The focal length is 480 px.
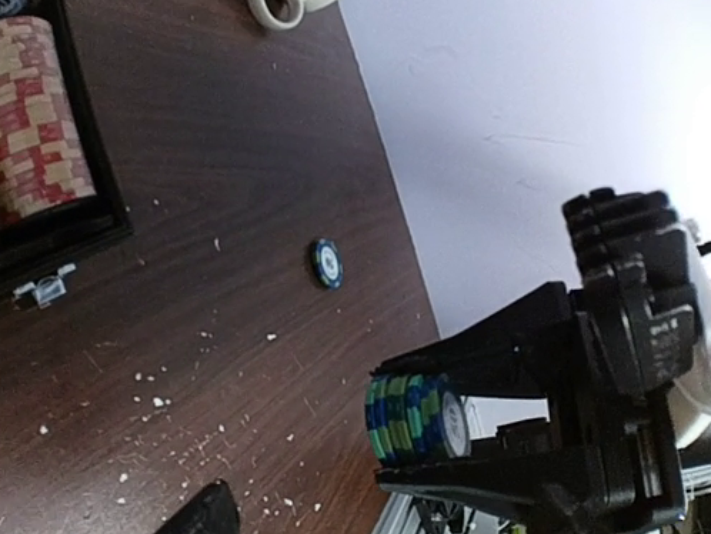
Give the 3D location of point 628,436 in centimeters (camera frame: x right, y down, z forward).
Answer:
(8.6, 5.4, 12.9)

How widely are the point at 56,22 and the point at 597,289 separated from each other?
204 millimetres

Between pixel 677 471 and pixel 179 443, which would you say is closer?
pixel 677 471

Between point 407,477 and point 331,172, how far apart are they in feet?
1.101

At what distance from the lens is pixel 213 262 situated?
26.4 cm

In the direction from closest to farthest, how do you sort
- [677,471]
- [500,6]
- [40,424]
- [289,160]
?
[677,471] < [40,424] < [289,160] < [500,6]

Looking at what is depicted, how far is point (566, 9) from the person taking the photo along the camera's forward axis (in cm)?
55.4

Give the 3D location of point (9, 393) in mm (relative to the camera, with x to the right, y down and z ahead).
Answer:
(-124, 45, 137)

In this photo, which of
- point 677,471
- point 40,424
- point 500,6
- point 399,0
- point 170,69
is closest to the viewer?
point 677,471

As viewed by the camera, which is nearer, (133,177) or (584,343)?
(584,343)

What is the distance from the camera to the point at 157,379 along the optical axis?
205mm

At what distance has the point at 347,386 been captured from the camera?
1.220 feet

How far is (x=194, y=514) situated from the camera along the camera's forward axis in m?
0.079

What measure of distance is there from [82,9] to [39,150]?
0.421 ft

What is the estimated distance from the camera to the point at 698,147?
52.1cm

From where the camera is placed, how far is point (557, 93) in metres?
0.582

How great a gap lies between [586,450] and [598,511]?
2.0 cm

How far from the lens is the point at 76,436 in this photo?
15.8 cm

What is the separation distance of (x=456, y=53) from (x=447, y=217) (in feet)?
0.776

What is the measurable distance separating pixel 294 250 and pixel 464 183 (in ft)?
1.228

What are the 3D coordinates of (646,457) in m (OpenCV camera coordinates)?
(0.091, 0.061, 0.125)

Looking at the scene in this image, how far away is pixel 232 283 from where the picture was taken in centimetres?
27.5

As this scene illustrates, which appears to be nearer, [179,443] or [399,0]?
[179,443]
